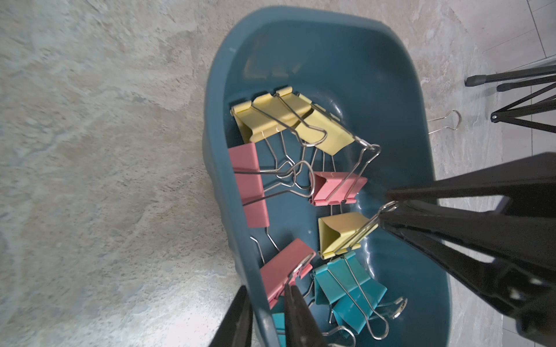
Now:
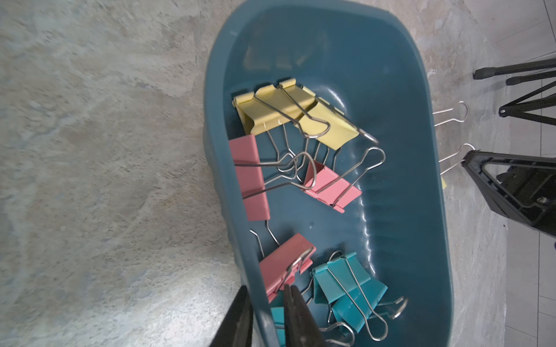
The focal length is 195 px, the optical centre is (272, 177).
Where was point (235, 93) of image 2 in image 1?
[233, 102]
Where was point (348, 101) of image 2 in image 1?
[344, 107]
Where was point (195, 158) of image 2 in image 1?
[192, 171]
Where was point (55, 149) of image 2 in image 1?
[51, 165]
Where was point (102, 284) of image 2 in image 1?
[98, 300]
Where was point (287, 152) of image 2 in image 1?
[285, 160]
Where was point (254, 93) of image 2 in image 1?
[251, 102]
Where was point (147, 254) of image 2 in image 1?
[144, 268]
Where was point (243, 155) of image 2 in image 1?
[242, 163]
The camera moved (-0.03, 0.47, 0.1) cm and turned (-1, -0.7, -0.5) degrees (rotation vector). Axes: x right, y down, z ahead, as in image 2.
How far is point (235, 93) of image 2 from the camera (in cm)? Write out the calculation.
Same point in image 1: (233, 102)
Lens distortion: small
Without the rotation = (233, 102) rotated by (1, 0.7, 0.5) degrees = (236, 98)
Shift in y = 98 - 93 = 5 px, too small to triangulate
Estimated depth ≈ 13.6 cm
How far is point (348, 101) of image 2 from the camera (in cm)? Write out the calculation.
Same point in image 1: (344, 107)
Lens distortion: small
Without the rotation = (344, 107) rotated by (1, 0.7, 0.5) degrees = (348, 103)
Shift in y = 103 - 101 = 2 px, too small to triangulate
Estimated depth ≈ 19.0 cm
